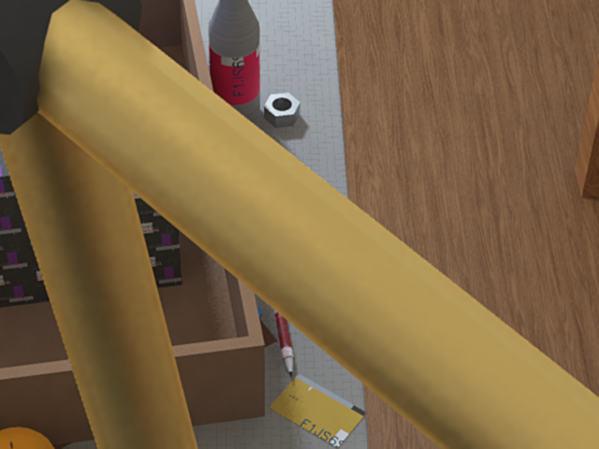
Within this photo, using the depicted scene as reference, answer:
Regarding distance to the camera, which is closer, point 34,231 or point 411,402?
point 411,402

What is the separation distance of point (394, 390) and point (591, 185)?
6.961 ft

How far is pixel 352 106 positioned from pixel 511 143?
1.081 feet

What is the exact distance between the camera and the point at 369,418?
2597mm

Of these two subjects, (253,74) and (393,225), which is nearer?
(253,74)

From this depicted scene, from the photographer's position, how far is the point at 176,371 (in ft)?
4.006

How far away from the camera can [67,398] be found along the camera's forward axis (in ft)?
4.952

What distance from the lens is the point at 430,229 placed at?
2.889 metres

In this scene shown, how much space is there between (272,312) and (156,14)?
462mm

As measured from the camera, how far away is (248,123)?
3.053 feet

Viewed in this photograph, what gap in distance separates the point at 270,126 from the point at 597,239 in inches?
46.08

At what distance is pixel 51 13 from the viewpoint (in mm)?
948

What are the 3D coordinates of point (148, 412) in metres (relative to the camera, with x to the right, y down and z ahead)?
(-0.118, 0.146, 1.198)

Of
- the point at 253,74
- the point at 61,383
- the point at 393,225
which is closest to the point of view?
the point at 61,383

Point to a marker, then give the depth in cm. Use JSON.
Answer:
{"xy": [284, 341], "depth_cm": 164.0}

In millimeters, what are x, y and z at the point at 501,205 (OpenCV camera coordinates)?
(384, -37, 2934)

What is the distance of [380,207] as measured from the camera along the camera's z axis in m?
2.926

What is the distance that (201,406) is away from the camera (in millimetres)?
1557
